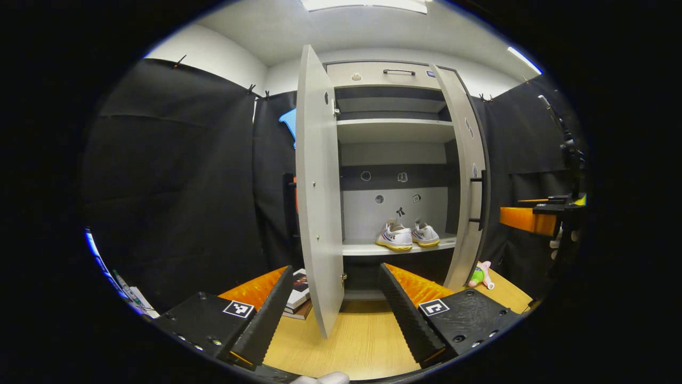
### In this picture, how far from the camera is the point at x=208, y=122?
approx. 24.3 in

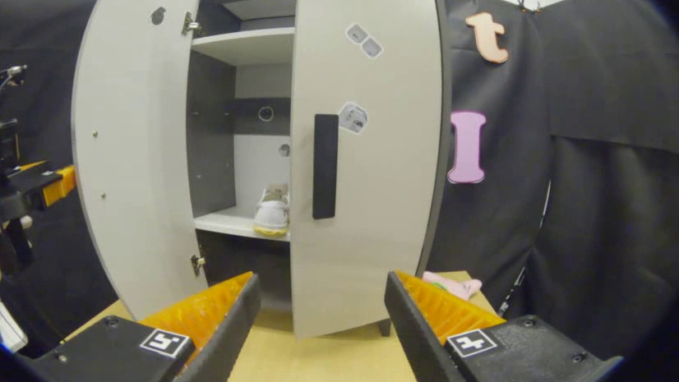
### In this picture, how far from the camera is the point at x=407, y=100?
approx. 15.7 in

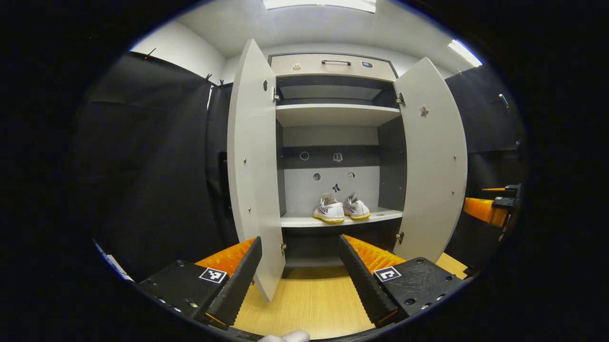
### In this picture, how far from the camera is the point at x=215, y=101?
approx. 35.0 in

